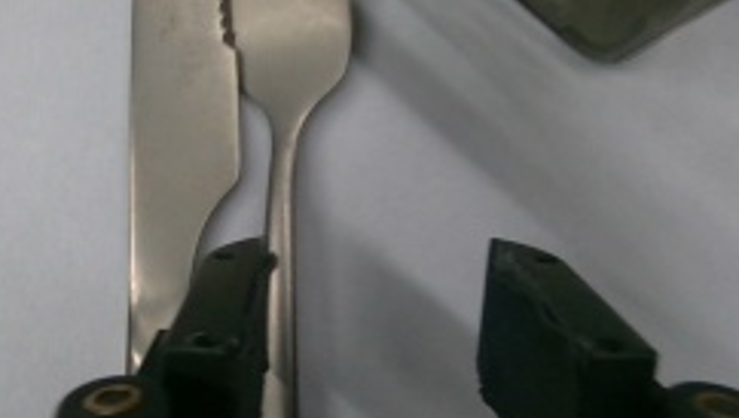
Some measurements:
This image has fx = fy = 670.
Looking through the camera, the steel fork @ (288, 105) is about thirteen centimetres away.
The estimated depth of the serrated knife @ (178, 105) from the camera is twelve centimetres.
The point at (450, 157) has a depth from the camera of thirteen centimetres.
